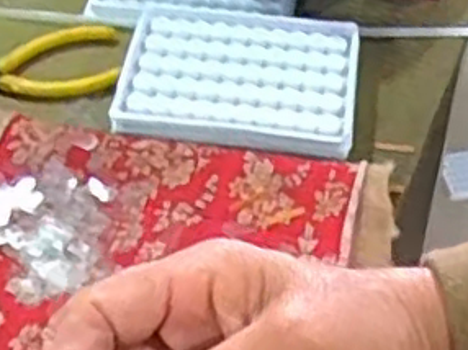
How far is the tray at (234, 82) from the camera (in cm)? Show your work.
Opposite edges: (119, 71), (356, 93)
True size: about 13.6 cm
Apparent size = sqrt((356 - 119)^2 + (93 - 71)^2) = 238 px
Focal length: about 910 px
Distance = focal length * true size / apparent size = 910 * 13.6 / 238 = 52.0 cm
